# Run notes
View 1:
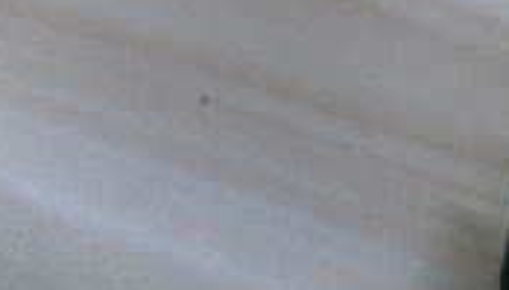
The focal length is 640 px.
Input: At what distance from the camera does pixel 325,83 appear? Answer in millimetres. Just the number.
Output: 126
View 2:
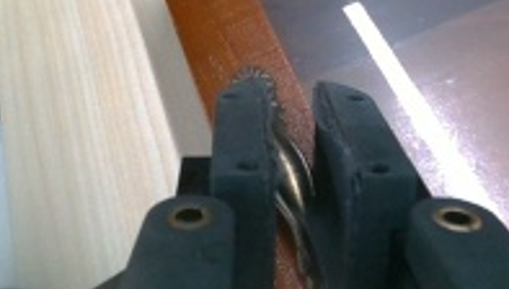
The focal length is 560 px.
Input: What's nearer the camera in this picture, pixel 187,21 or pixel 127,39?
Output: pixel 187,21
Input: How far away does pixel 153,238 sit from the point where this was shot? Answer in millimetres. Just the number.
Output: 67
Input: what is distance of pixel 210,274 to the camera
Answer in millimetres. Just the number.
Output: 62
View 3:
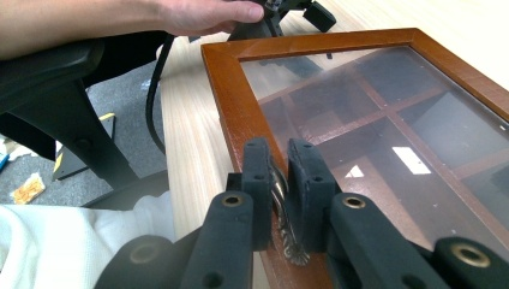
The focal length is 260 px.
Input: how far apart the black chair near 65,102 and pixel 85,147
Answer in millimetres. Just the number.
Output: 94
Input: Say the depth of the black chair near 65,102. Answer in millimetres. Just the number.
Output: 362
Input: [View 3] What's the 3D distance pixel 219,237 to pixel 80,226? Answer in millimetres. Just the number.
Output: 353
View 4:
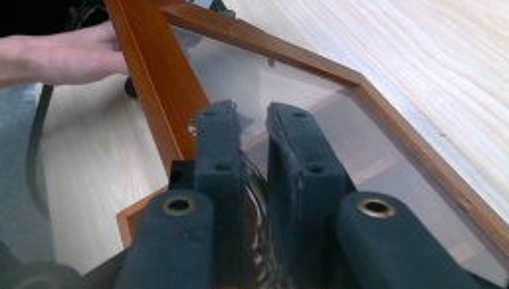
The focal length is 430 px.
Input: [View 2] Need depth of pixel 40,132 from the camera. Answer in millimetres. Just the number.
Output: 209
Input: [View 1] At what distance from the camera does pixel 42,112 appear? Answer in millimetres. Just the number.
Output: 114
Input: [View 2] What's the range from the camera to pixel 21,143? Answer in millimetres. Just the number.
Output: 209
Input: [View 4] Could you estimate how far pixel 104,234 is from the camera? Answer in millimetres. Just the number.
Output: 363
